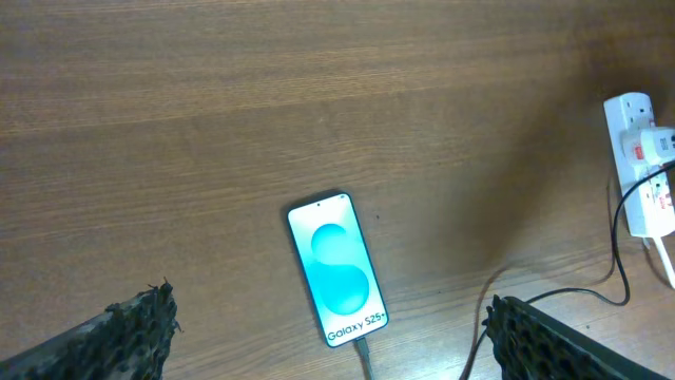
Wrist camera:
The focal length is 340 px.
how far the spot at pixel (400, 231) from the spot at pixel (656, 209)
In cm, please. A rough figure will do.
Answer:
39
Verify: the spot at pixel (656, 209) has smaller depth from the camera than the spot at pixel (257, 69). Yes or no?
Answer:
no
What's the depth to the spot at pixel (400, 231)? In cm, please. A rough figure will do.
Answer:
41
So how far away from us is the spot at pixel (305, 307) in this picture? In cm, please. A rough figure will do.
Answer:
37
